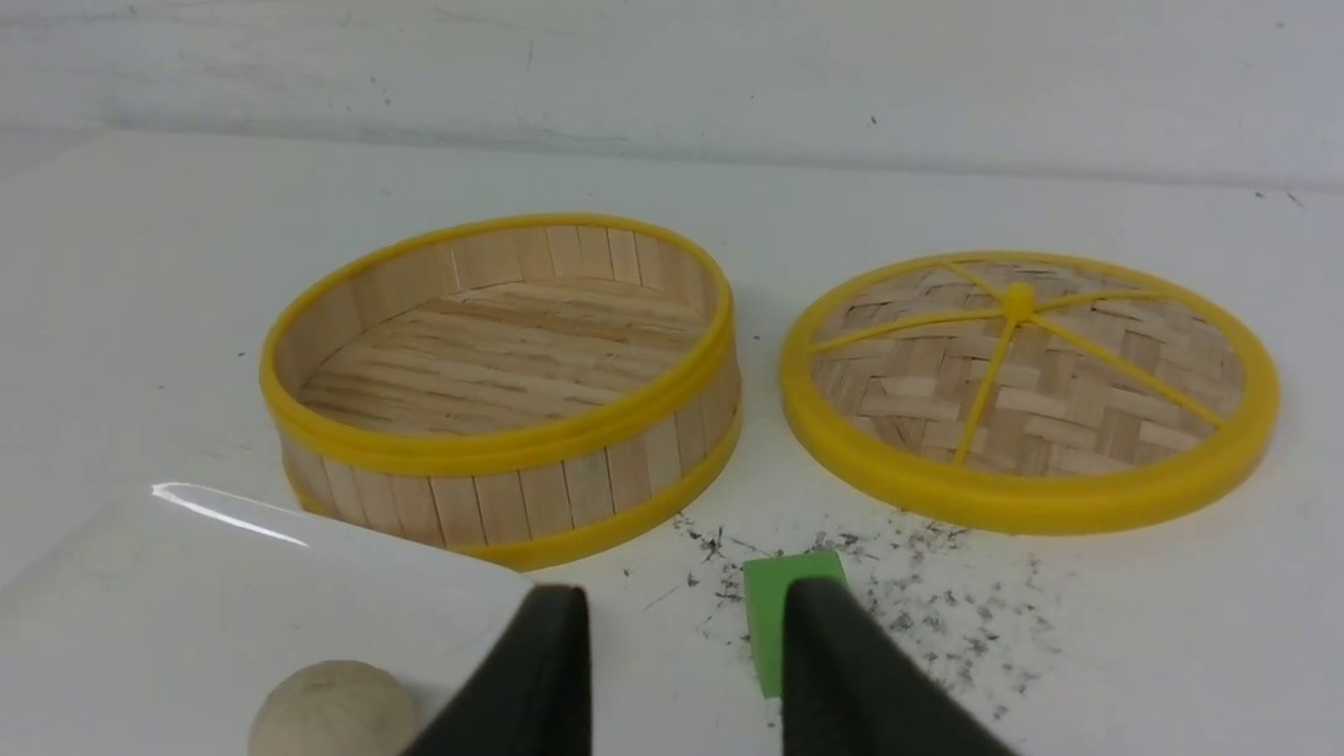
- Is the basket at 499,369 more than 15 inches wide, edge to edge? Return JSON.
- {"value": false}
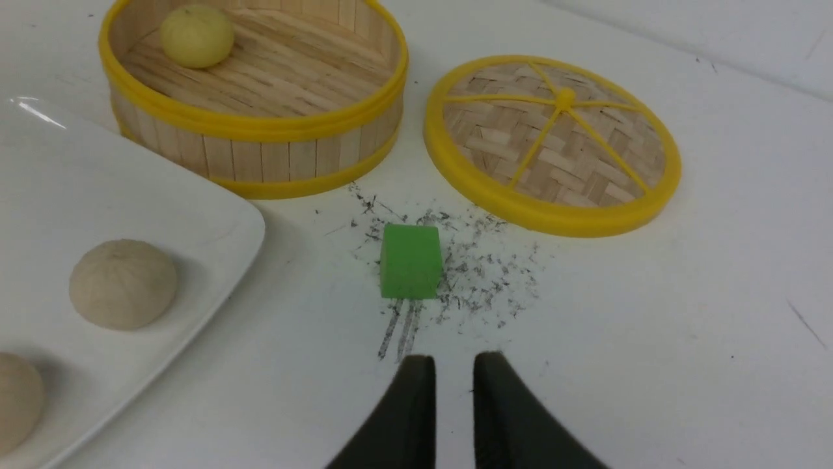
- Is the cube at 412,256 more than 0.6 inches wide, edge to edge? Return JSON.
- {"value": true}
